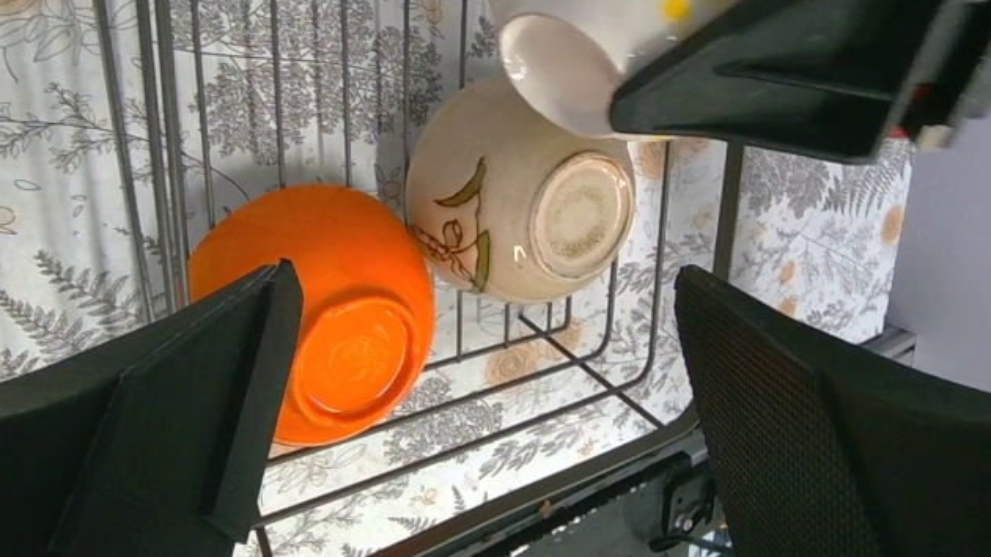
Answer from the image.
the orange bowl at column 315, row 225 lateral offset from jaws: Left by 0.068m.
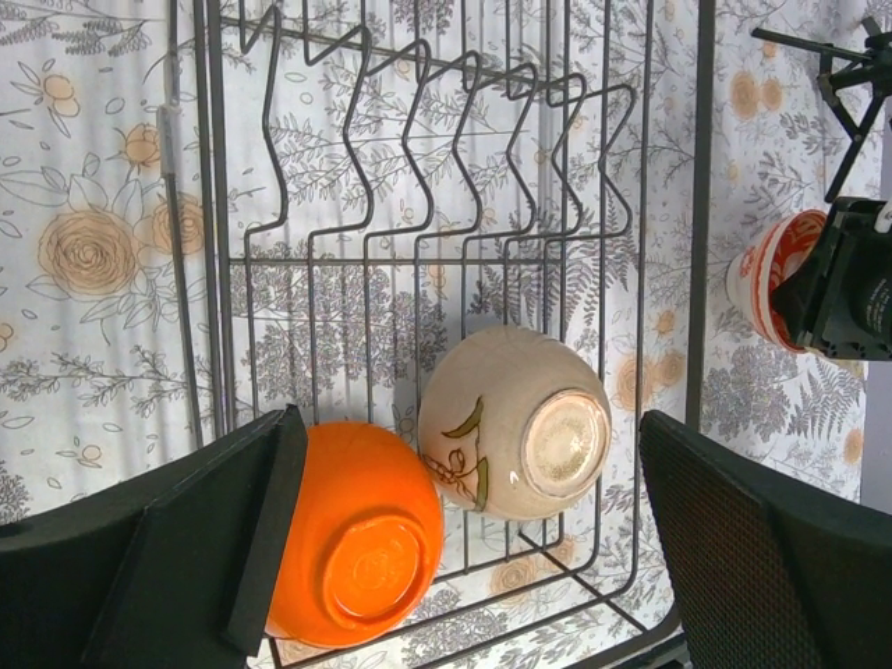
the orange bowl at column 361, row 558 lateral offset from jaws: Left by 0.050m.
